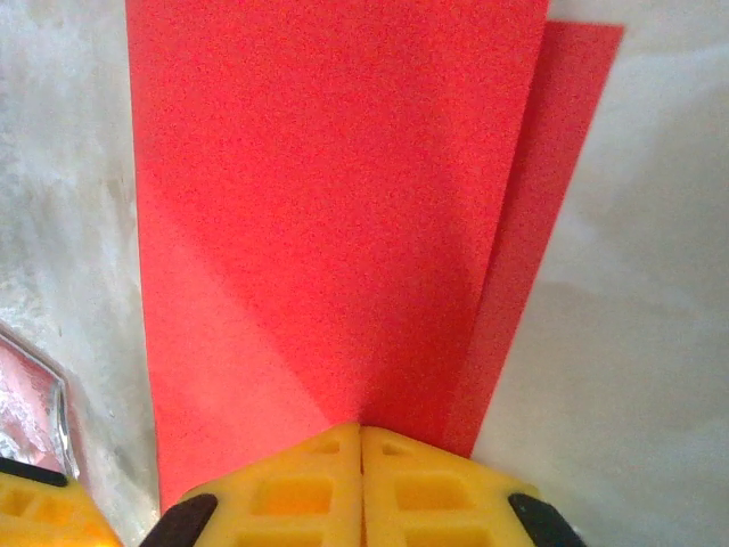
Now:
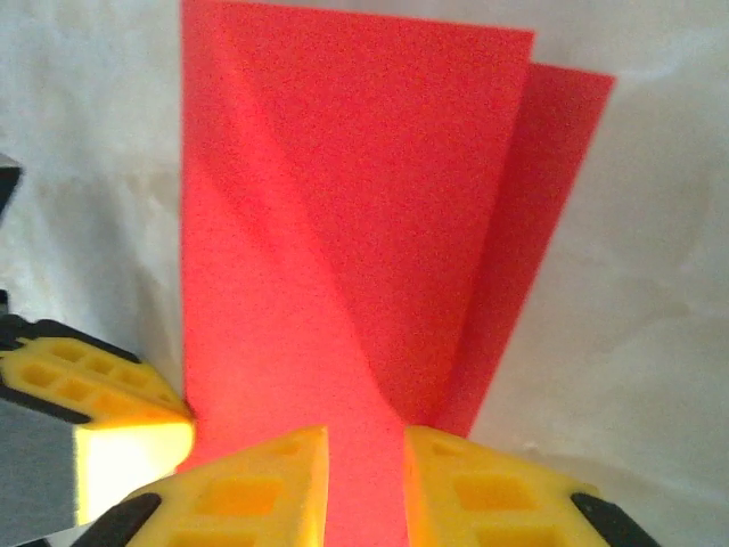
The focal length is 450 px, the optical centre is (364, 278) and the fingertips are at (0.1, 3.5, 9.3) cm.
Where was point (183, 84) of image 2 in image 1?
[131, 81]
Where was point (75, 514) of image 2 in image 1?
out of view
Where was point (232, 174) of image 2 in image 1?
[187, 182]
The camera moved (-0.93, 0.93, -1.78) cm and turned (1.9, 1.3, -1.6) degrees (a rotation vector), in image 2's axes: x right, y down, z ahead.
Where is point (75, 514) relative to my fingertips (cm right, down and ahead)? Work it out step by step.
In image 1: out of view, so can't triangulate
Depth: about 13.6 cm
Right of the camera: about -8.9 cm
Down from the camera: about 7.2 cm
Offset = (right, down, depth) - fingertips = (-8.9, 7.2, 13.6) - (0.1, 3.5, 9.3) = (-9.0, 3.7, 4.3) cm
Between the fingers? no
